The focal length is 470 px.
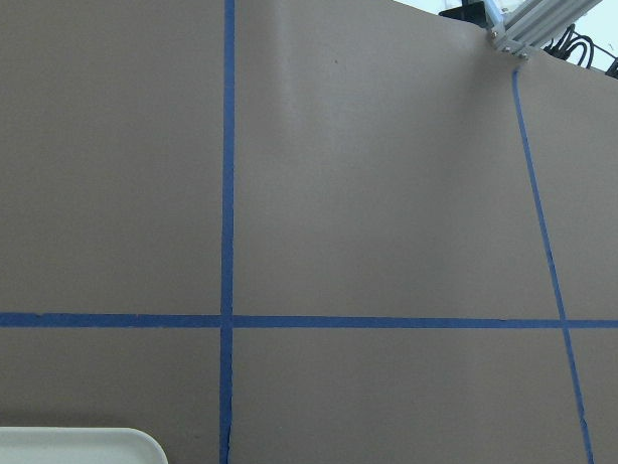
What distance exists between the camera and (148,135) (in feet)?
1.311

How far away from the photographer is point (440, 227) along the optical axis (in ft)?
1.656

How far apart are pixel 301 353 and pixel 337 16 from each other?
0.377 m

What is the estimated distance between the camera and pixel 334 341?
0.414m

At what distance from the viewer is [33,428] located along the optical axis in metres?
0.302

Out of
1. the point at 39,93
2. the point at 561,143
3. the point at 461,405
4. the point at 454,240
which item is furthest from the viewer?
the point at 561,143

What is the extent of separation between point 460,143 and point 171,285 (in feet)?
1.230

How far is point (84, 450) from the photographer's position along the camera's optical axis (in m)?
0.313

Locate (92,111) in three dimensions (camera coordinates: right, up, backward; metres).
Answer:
(-0.178, 0.099, -0.386)

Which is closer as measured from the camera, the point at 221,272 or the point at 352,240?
the point at 221,272

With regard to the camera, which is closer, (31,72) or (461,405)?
(31,72)

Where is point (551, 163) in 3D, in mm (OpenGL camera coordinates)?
(322, 91, -620)

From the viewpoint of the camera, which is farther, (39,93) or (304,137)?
(304,137)

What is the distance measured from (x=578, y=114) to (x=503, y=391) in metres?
0.440

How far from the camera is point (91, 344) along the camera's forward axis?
0.335 metres

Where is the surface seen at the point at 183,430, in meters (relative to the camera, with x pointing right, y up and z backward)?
(-0.092, -0.145, -0.343)

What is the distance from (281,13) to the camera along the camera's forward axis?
50.1 cm

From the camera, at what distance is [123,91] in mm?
402

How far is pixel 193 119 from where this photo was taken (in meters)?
0.422

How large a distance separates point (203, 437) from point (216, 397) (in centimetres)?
2.9

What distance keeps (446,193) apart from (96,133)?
0.358 meters

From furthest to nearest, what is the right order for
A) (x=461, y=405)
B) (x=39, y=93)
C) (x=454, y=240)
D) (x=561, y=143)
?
(x=561, y=143), (x=454, y=240), (x=461, y=405), (x=39, y=93)

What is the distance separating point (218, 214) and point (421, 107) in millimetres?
285
